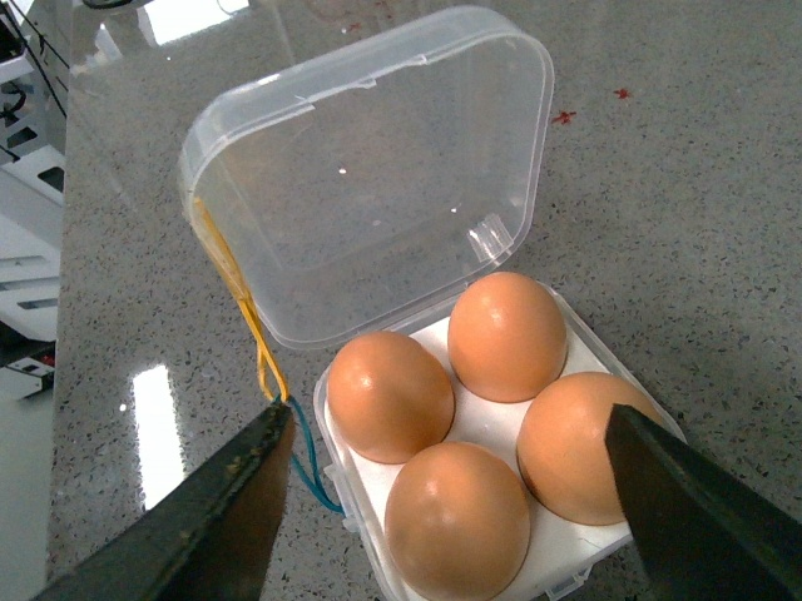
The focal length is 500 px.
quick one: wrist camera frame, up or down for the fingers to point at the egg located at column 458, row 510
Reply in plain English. To face the egg located at column 458, row 510 head-on, the arm should shift in its camera frame down.
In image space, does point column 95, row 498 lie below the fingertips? Yes.
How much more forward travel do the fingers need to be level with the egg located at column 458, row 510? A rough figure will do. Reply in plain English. Looking down the gripper's axis, the fingertips are behind the egg located at column 458, row 510 by 0.01 meters.
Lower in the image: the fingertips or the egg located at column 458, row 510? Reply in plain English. In the image, the egg located at column 458, row 510 appears lower than the fingertips.
